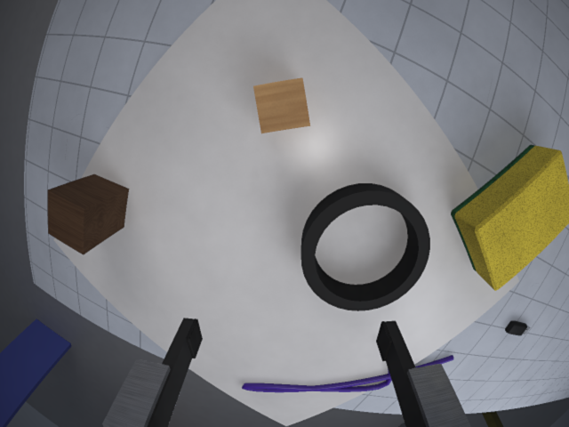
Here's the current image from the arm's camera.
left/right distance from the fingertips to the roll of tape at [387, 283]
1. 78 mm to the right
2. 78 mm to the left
1. 78 mm to the right
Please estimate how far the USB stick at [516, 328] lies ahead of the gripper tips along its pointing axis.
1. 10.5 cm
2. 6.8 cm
2. 6.8 cm
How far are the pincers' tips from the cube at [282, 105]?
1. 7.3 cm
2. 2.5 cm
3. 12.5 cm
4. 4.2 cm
3. 12.5 cm
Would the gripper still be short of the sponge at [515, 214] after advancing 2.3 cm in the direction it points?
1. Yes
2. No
1. Yes
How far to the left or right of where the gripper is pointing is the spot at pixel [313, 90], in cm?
1.5 cm to the right
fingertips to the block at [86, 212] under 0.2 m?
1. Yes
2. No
1. Yes
